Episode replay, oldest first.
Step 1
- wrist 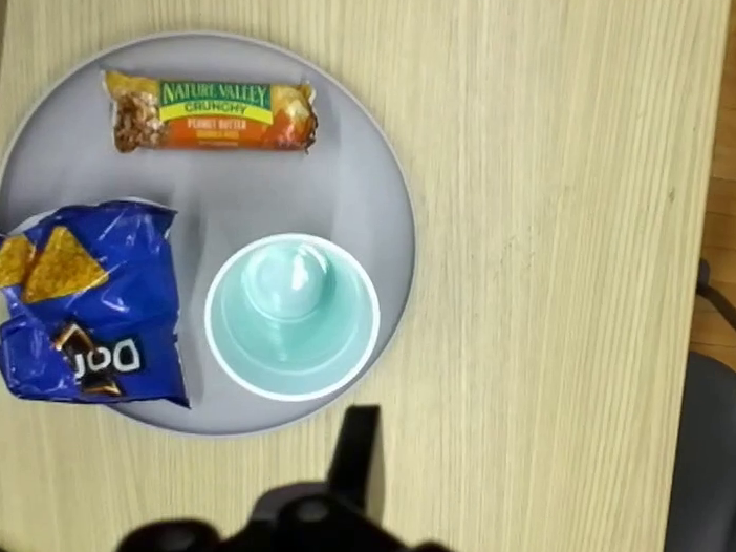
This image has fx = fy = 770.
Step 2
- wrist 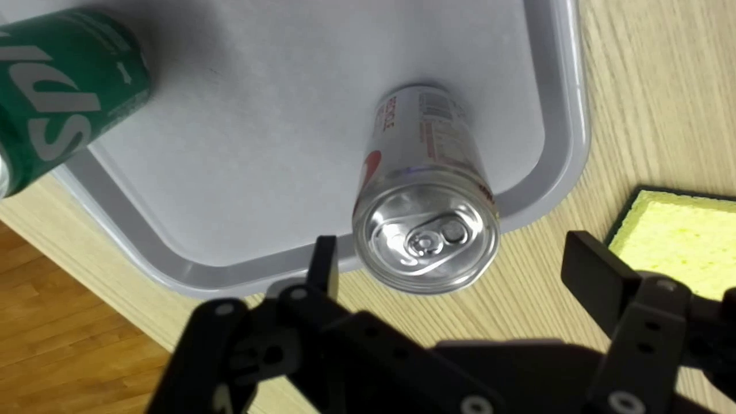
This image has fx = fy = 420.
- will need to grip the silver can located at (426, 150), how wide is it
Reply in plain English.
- Probably around 50 millimetres.
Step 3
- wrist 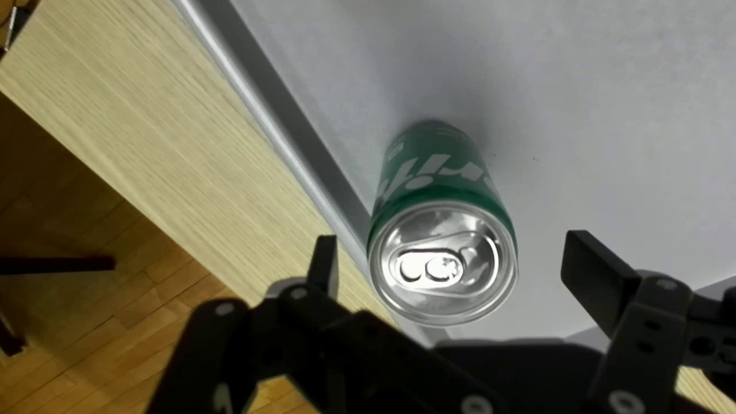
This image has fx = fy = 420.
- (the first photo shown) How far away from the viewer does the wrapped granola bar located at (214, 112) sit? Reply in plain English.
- Somewhere near 464 millimetres.
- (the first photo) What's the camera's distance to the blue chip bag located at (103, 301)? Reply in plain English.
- The blue chip bag located at (103, 301) sits about 460 millimetres away.
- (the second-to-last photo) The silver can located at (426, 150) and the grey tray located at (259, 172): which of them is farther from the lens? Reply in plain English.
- The grey tray is the more distant one.
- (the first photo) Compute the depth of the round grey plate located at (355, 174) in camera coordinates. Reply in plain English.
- About 513 millimetres.
